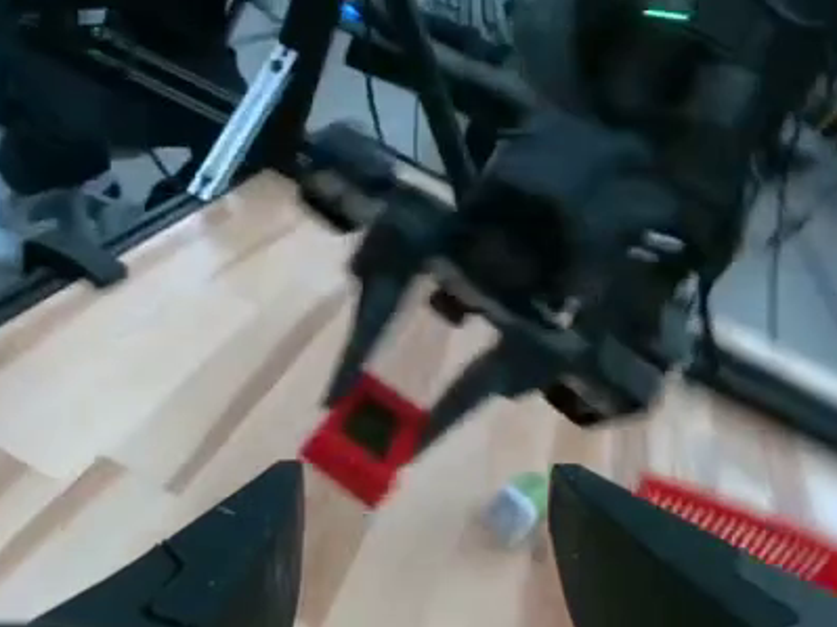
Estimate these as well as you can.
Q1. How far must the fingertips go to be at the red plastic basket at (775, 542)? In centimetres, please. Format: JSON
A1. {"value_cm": 37.3}

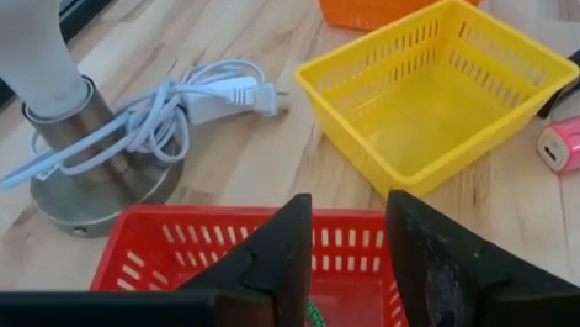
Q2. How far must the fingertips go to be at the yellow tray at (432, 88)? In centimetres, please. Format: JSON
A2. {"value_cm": 24.1}

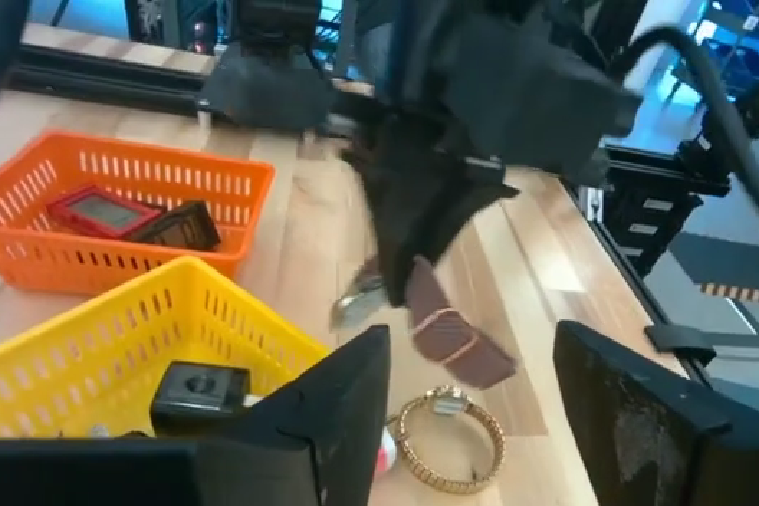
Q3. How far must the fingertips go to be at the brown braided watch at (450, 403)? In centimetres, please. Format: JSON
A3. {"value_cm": 18.3}

